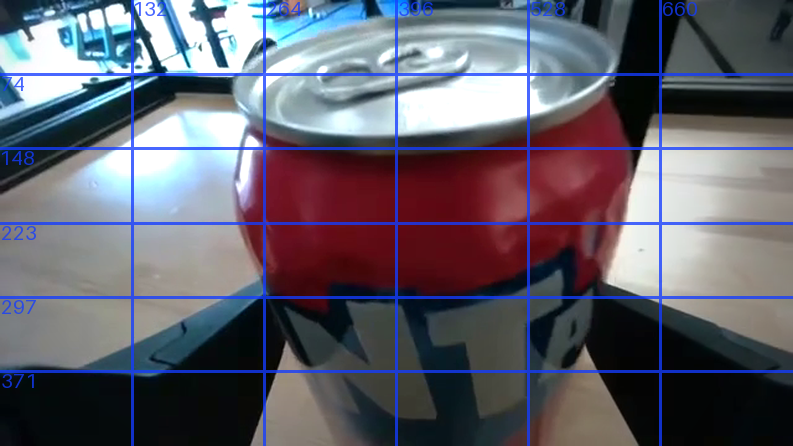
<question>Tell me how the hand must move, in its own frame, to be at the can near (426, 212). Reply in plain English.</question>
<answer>Relative to the gripper's fingertips, the can near (426, 212) is positioned 0.007 m left, 0.038 m up and 0.044 m back.</answer>
